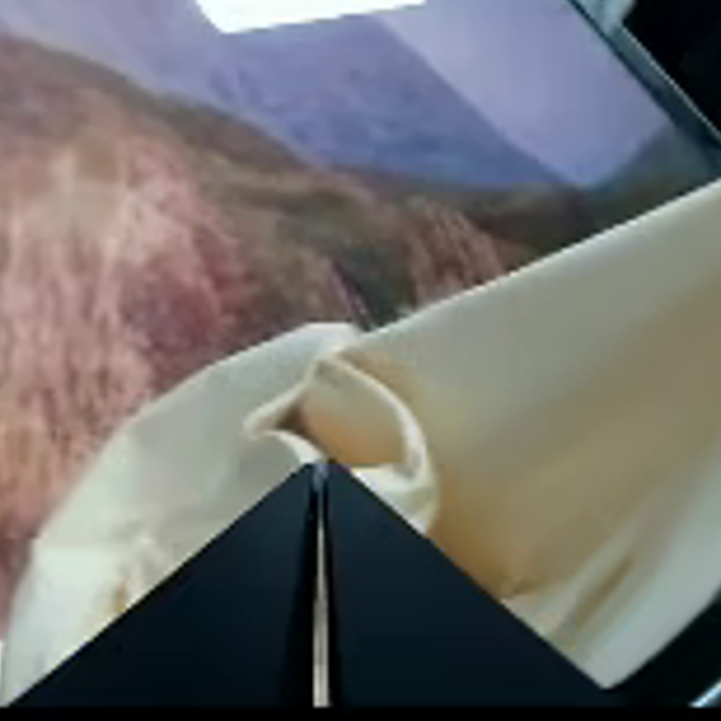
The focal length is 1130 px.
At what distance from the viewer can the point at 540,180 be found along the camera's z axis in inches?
38.40

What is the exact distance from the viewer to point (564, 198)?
0.97 m

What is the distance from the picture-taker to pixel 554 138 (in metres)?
1.02

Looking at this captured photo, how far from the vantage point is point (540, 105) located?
1.04 m

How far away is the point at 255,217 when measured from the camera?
2.634 ft

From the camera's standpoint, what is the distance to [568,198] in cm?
97.8

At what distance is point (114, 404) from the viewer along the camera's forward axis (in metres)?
0.67

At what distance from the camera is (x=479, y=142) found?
0.96m

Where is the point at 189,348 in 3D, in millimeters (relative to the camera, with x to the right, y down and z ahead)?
(-109, -7, 715)

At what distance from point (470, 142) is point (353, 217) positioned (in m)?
0.17

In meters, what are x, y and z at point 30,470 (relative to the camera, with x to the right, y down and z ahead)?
(-0.185, 0.062, 0.624)

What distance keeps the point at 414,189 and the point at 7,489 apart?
42.2 centimetres

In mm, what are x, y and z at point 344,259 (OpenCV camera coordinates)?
(-12, -74, 819)

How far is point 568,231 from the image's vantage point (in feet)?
3.13

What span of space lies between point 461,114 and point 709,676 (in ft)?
1.62
